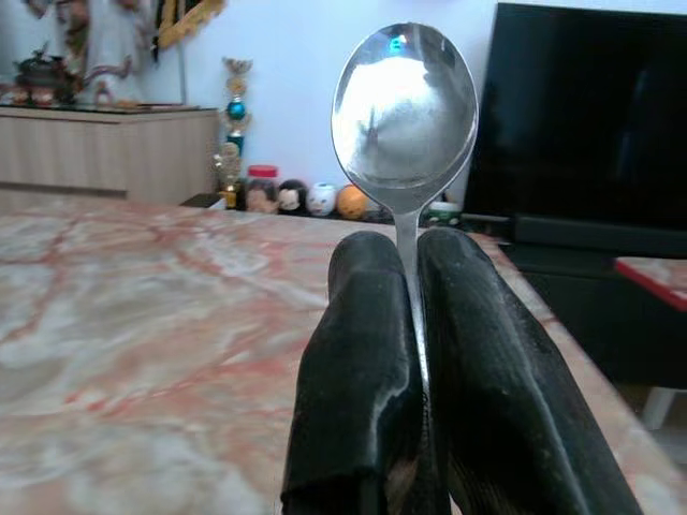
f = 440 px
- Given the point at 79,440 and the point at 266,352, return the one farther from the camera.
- the point at 266,352
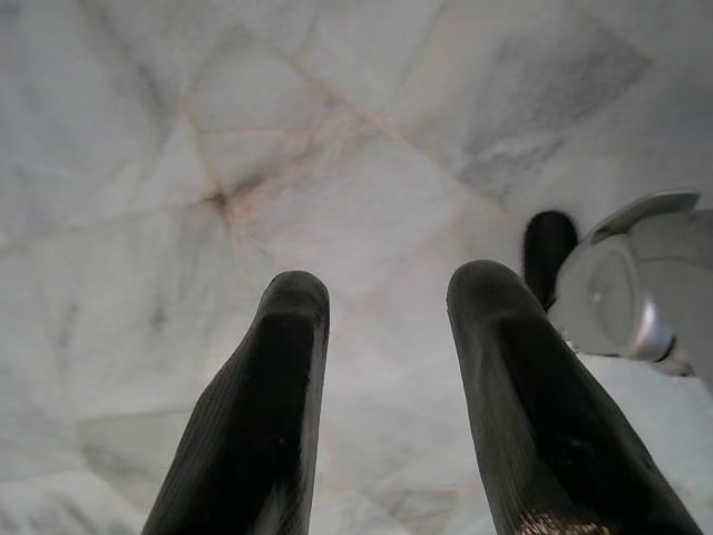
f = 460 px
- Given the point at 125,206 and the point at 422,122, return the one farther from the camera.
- the point at 125,206
